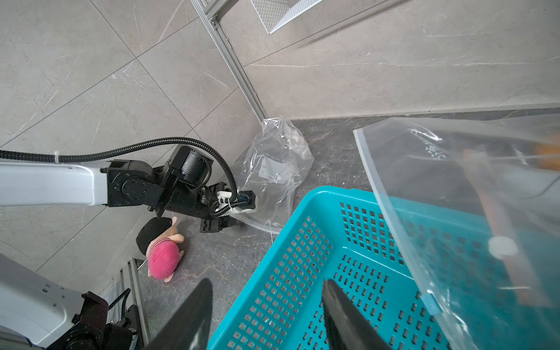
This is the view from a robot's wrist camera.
My fingers vs the teal basket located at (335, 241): how far apart, left to right?
(a) right 10.8 centimetres (b) left 10.8 centimetres
(a)

How far does the TCP still need to travel forward to reach the level of the teal basket?
(a) 18.6 centimetres (b) 36.2 centimetres
(a)

